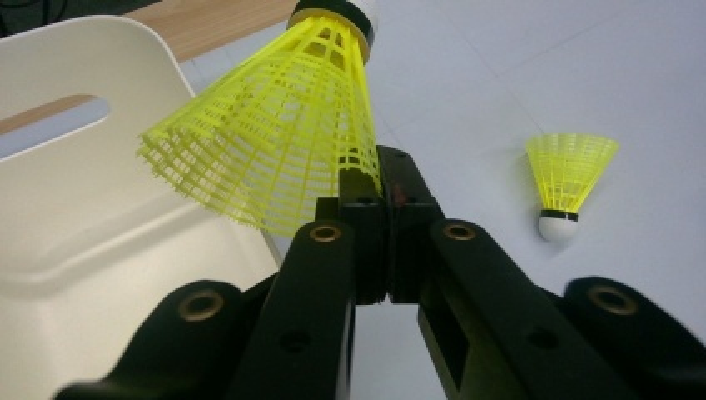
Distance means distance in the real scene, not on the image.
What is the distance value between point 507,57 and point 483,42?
27mm

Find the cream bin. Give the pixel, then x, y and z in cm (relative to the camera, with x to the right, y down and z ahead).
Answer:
(92, 192), at (-18.5, -0.6, 25.4)

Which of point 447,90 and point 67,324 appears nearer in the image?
point 67,324

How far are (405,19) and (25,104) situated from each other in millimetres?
310

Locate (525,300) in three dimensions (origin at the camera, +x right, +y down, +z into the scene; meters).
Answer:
(0.028, 0.017, 0.059)

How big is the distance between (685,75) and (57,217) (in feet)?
1.847

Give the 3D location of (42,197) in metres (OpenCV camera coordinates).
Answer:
(-0.204, -0.002, 0.235)

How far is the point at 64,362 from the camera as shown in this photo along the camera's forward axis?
243 millimetres

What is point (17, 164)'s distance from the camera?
0.206m

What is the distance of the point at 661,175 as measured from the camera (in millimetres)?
317

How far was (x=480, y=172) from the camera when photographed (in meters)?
0.310

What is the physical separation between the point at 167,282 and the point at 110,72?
14.9 cm

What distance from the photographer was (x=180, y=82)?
158 mm

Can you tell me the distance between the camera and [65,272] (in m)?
0.260

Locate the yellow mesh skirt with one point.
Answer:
(275, 142)

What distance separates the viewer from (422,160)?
31.1 cm

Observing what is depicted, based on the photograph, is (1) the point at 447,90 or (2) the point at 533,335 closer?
(2) the point at 533,335

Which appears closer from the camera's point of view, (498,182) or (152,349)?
(152,349)

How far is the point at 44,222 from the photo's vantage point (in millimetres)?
252
